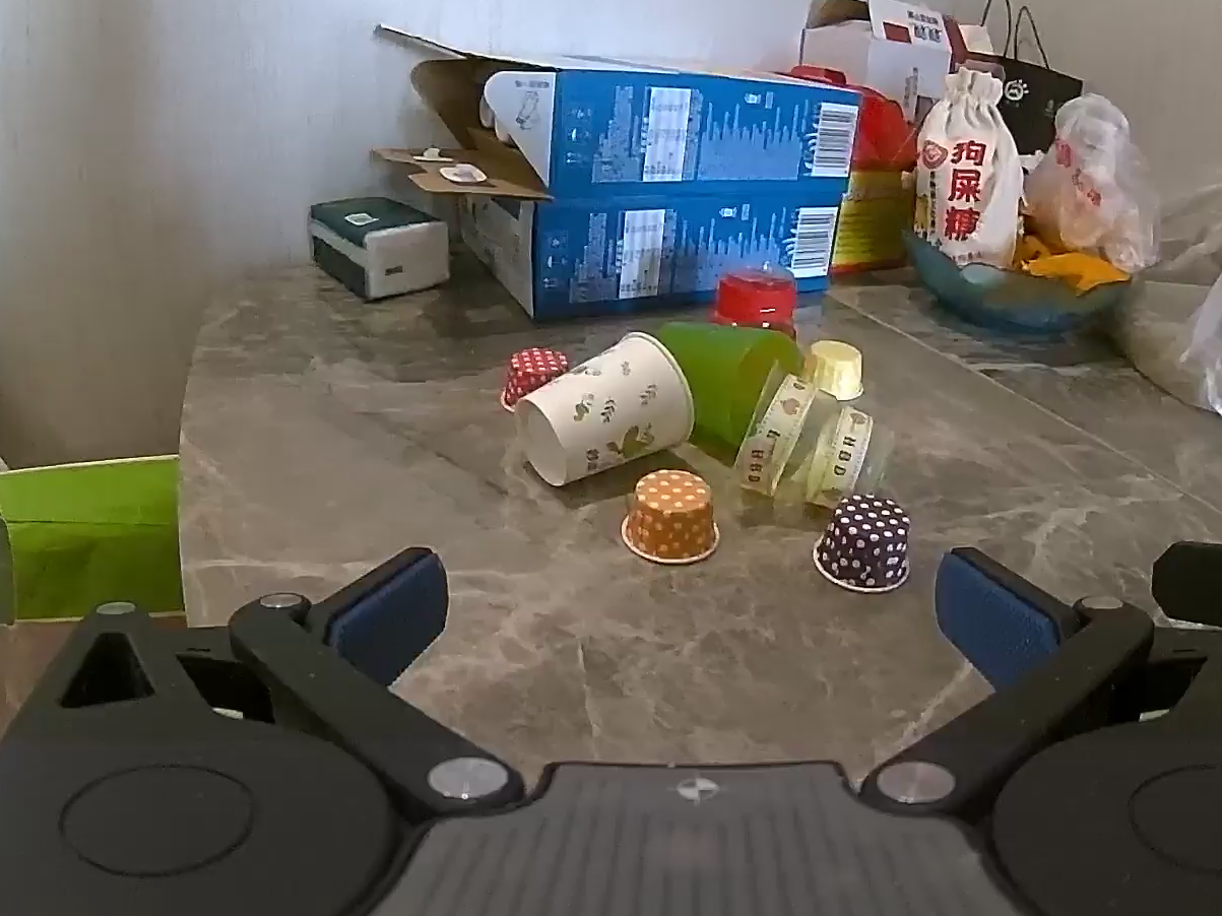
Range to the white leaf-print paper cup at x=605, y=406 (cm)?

40.6 cm

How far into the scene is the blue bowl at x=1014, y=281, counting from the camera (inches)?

25.3 in

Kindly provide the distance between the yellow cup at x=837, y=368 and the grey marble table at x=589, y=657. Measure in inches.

12.1 in

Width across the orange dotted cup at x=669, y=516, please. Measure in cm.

4.6 cm

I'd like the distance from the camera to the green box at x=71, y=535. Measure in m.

0.338 m

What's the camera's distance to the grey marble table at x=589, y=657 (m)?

0.309 m

